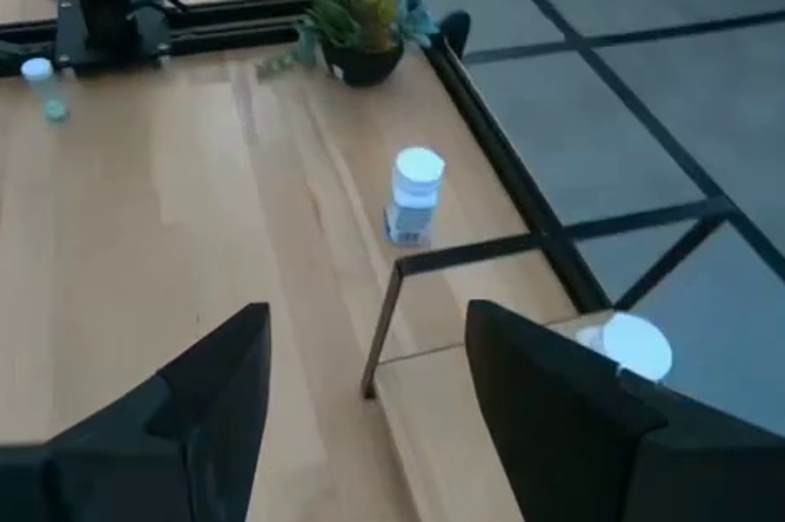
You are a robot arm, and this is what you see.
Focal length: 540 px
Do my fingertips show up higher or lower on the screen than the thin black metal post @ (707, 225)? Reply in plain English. In the frame, the fingertips appear lower than the thin black metal post @ (707, 225).
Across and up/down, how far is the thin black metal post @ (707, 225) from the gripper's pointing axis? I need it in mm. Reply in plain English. Aligning the claw with the thin black metal post @ (707, 225) in the end effector's frame takes 220 mm to the right and 50 mm down.
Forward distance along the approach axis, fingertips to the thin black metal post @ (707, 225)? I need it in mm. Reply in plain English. To be level with the thin black metal post @ (707, 225), the gripper must still advance 204 mm.
